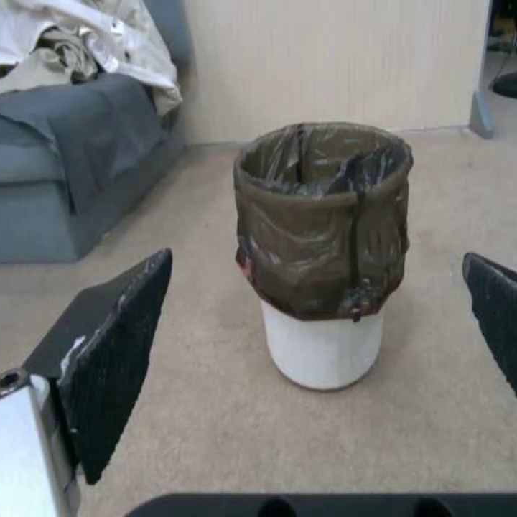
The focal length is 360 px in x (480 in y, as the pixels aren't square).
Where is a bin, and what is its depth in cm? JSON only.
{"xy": [324, 252], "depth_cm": 41.4}
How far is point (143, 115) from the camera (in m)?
1.060
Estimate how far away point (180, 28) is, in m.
1.259
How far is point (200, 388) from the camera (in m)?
0.531
